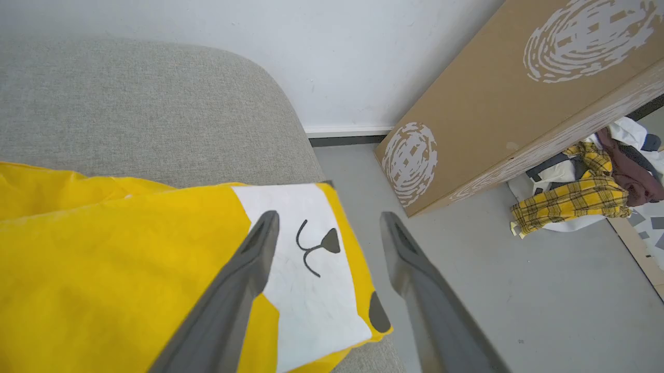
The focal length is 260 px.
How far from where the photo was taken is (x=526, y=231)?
0.846m

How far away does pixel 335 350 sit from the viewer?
0.156m

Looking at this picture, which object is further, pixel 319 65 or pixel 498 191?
pixel 498 191

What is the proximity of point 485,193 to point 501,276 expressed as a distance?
290mm

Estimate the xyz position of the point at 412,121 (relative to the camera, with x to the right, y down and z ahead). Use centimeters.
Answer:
(21.4, -16.5, 66.1)

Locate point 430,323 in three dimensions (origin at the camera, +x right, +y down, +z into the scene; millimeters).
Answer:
(25, 35, 63)

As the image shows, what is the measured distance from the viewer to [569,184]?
2.507ft

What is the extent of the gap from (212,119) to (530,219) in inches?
39.48

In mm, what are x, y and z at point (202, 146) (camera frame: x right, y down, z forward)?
(-106, -32, 212)

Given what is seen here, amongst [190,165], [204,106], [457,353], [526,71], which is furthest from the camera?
[526,71]

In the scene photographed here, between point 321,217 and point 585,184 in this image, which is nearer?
point 321,217

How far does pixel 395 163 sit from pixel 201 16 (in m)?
0.559

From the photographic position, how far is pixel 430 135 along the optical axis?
62.6cm

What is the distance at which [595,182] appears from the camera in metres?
0.714

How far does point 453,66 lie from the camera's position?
55.1 cm

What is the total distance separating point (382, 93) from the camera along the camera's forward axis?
2.125ft

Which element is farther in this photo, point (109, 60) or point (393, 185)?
point (393, 185)

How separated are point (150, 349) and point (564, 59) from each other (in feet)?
2.002

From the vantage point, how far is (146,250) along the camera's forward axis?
127 millimetres

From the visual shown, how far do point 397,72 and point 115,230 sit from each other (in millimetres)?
616

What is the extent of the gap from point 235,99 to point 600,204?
988 mm

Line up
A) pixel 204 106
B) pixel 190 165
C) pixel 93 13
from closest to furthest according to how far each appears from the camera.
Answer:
pixel 190 165 < pixel 204 106 < pixel 93 13

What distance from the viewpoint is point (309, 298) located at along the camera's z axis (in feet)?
0.516
